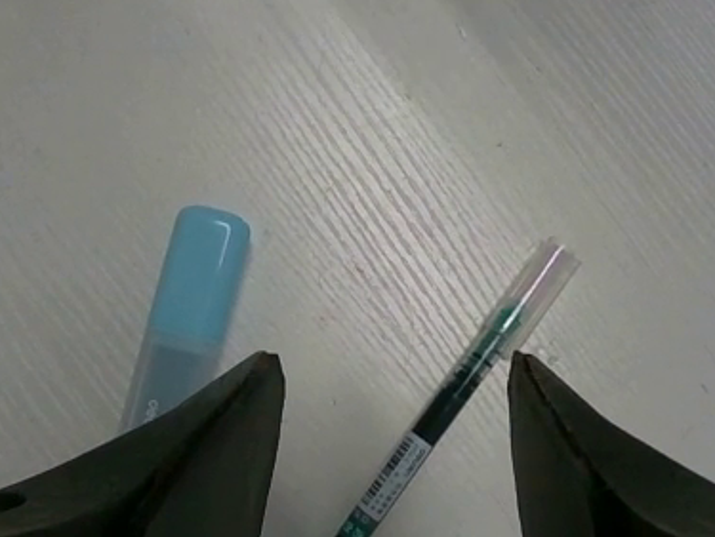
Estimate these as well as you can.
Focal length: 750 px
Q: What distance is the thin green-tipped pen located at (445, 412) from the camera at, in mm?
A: 247 mm.
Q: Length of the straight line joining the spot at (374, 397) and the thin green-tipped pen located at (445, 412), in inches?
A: 1.0 in.
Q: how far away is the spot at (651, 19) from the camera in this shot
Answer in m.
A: 0.277 m.
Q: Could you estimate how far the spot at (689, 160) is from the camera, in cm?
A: 27.0 cm.
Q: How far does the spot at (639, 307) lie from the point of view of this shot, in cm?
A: 26.1 cm.
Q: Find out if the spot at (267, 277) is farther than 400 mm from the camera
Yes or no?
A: No.
